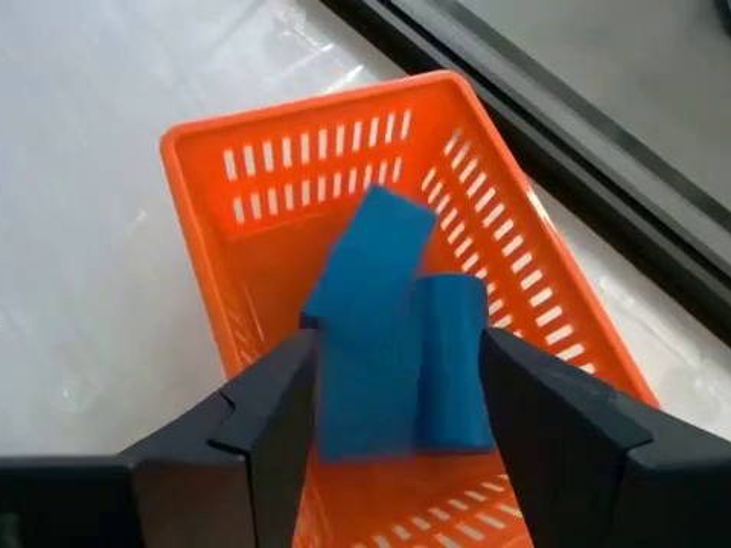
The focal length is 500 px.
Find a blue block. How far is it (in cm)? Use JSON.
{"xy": [453, 416], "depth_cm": 16.3}
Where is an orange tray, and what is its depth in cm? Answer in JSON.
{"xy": [273, 168], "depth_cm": 18.8}
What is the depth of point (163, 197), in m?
0.213
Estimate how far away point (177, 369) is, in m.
0.185
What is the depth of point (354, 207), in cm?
22.3
